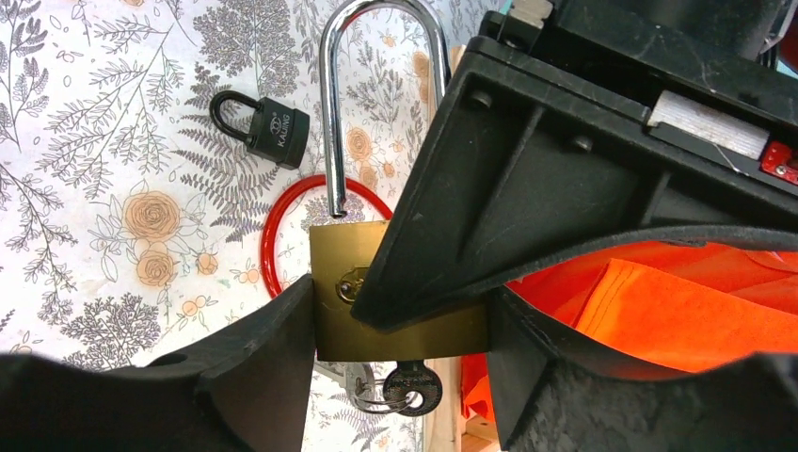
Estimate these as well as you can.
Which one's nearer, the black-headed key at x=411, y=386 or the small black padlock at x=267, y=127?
the black-headed key
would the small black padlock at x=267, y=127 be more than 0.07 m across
no
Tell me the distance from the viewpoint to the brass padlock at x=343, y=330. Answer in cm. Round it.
13 cm
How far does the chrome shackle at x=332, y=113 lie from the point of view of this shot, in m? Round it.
0.15 m
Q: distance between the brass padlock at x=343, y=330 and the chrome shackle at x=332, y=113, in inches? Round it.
3 in
